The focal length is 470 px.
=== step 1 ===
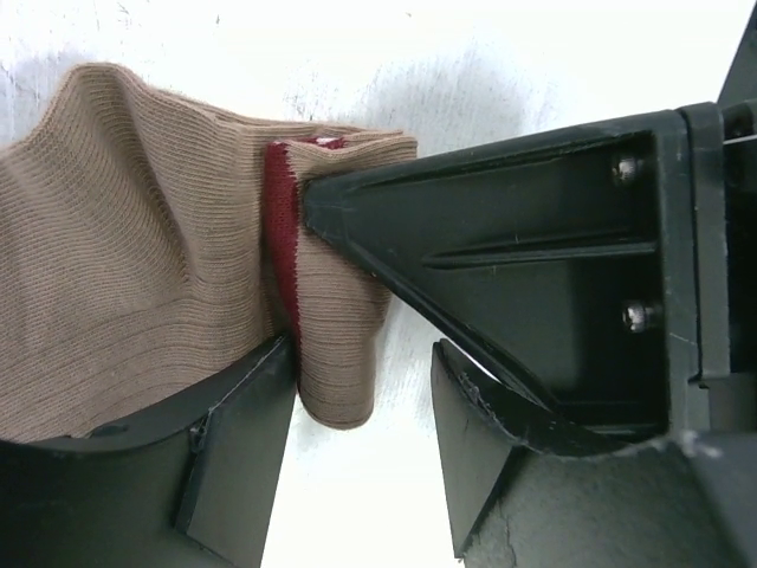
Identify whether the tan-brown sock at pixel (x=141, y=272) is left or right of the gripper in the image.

The tan-brown sock at pixel (x=141, y=272) is positioned to the gripper's left.

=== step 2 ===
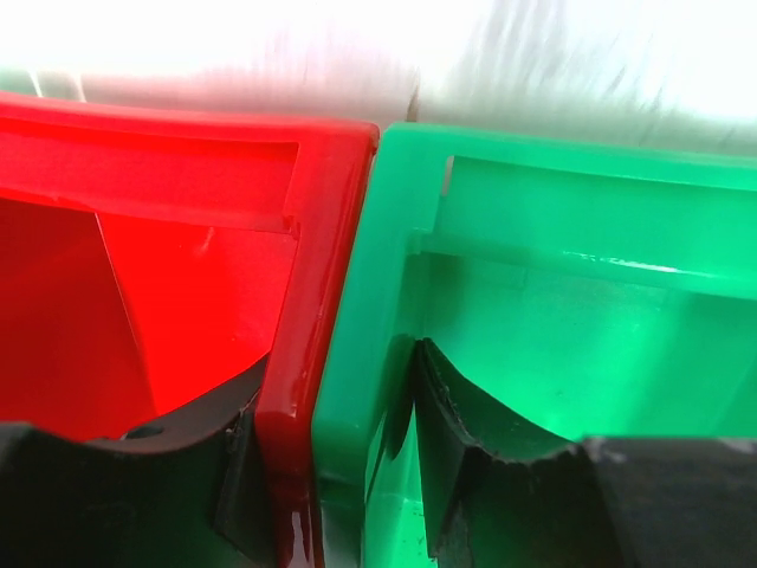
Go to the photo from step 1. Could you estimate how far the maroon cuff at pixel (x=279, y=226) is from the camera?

The maroon cuff at pixel (x=279, y=226) is at a depth of 120 mm.

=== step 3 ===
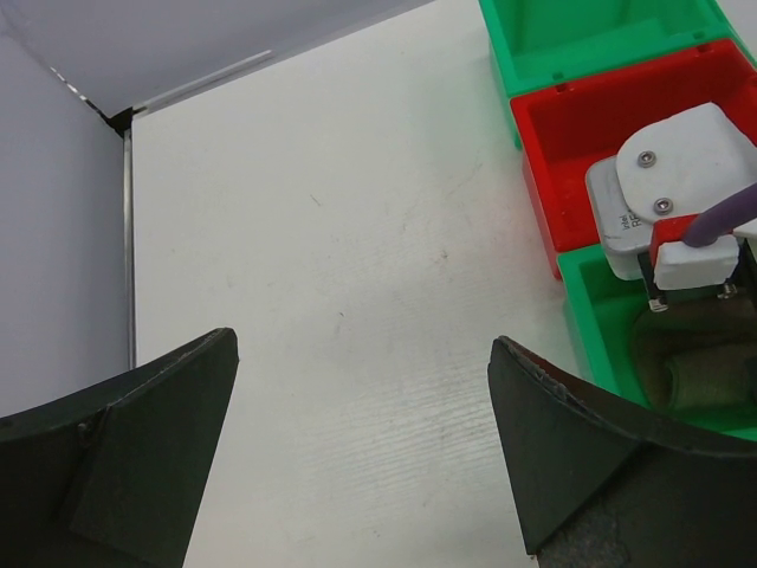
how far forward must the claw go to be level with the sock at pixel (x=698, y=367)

Moving straight along its axis, the tool tip reaches the level of the sock at pixel (x=698, y=367) after 58 mm.

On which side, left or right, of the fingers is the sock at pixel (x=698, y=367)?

To line up with the sock at pixel (x=698, y=367), the gripper must shift right.

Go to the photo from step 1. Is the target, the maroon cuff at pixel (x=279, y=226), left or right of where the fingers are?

Relative to the gripper, the maroon cuff at pixel (x=279, y=226) is on the left.

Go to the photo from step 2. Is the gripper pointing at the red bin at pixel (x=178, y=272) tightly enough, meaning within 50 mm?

no

